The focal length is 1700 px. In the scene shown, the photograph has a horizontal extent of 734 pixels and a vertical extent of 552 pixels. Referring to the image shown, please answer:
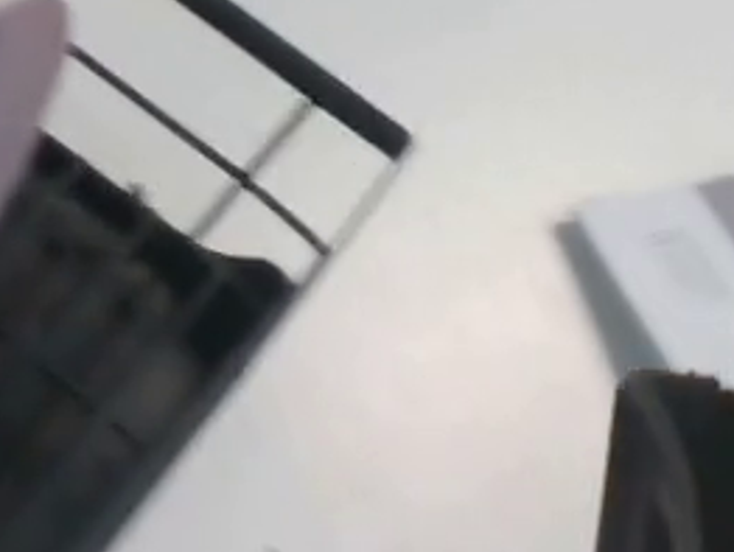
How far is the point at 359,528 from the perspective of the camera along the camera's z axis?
53.7cm

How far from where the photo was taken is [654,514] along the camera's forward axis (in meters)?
0.107

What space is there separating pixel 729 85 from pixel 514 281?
5.49 inches

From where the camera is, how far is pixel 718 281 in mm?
618

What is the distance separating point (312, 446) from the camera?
546 mm

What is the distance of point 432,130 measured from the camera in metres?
0.626

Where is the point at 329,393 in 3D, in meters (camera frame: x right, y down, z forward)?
(-0.012, 0.038, 0.557)

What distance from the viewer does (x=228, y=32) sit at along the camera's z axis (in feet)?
2.024

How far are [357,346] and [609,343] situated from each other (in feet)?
0.295

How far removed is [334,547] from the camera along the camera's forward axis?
1.743ft

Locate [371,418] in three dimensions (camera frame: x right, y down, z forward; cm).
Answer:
(0.1, 4.6, 55.7)

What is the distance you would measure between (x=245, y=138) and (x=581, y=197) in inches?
4.91

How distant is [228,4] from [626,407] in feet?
1.714

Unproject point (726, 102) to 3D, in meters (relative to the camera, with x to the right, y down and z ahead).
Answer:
(0.137, -0.067, 0.671)

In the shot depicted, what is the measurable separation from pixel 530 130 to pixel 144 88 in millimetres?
145

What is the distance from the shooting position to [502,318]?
0.592 meters

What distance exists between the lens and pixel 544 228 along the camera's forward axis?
617 mm

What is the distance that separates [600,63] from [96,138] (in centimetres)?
20.4
